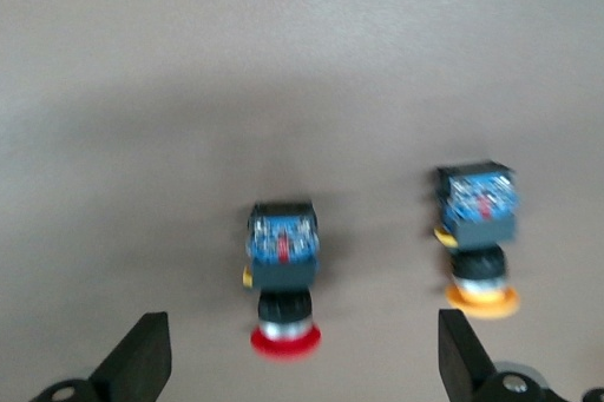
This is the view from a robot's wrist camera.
> Give the pixel coordinates of an orange-yellow cap.
x=484, y=304
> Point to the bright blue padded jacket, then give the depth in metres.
I can't find the bright blue padded jacket in this picture.
